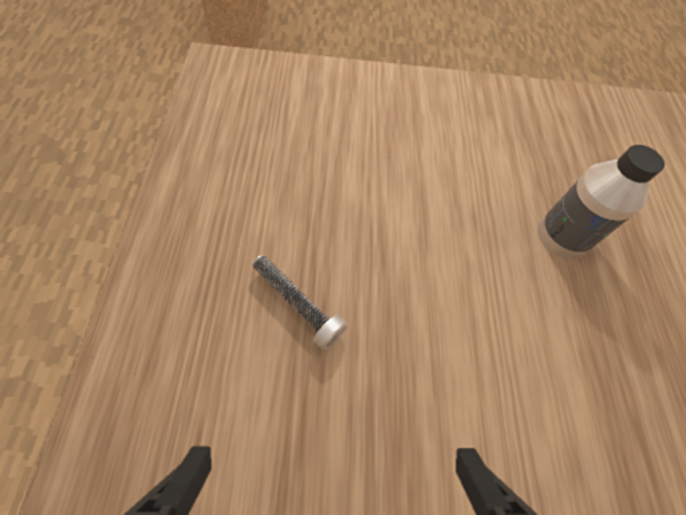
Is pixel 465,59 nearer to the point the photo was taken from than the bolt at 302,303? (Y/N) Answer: N
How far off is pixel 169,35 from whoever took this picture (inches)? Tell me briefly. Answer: It's 64 in away.
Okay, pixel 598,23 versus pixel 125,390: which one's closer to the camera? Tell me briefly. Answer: Pixel 125,390, it seems.
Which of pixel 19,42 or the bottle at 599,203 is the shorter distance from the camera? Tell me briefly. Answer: The bottle at 599,203 is closest.
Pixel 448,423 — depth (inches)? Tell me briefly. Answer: It's about 13 in away.
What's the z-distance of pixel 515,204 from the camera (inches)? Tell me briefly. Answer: Close to 18 in.
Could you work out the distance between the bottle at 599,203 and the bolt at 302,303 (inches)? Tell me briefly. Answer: They're about 11 in apart.
